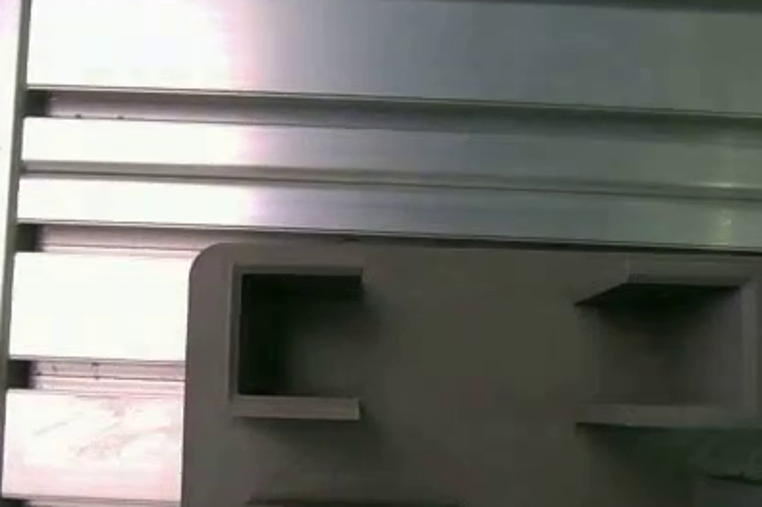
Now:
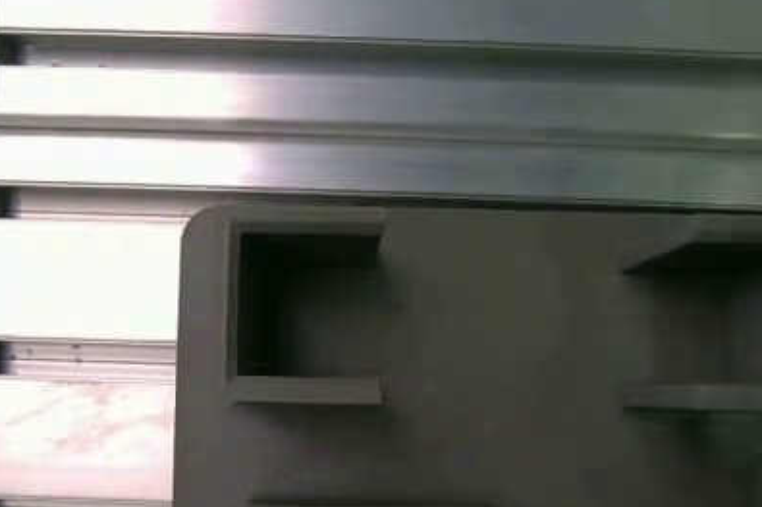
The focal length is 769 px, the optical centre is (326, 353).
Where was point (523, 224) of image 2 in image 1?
[490, 262]
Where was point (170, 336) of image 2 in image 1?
[180, 357]
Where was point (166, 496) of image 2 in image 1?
[176, 497]
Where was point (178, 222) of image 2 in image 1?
[189, 256]
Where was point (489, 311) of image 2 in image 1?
[458, 337]
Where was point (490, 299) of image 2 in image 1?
[460, 327]
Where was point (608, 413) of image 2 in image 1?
[563, 428]
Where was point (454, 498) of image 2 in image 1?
[427, 501]
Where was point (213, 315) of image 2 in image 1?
[217, 339]
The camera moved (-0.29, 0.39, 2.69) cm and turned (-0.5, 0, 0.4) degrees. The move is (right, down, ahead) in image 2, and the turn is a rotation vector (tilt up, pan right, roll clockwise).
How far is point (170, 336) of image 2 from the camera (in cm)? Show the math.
Same point in image 1: (180, 357)
Lens distortion: small
Corrected for the turn = (180, 357) rotated by (0.5, 0, -0.4) degrees = (180, 351)
Disparity in y = 351 - 336 = 15 px
Pixels from centre = 351 - 353 = -2 px
Depth = (focal length · move down - pixels from centre · move ahead) / disparity = (769 · 0.39 - (-2) · 2.69) / 15 = (299.91 - (-5.38)) / 15 = 305.29 / 15 = 20.4 cm
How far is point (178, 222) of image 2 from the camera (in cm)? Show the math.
Same point in image 1: (189, 256)
Lens distortion: small
Corrected for the turn = (189, 256) rotated by (0.5, 0, -0.4) degrees = (188, 250)
Disparity in y = 250 - 222 = 28 px
Pixels from centre = 250 - 353 = -103 px
Depth = (focal length · move down - pixels from centre · move ahead) / disparity = (769 · 0.39 - (-103) · 2.69) / 28 = (299.91 - (-277.07)) / 28 = 576.98 / 28 = 20.6 cm
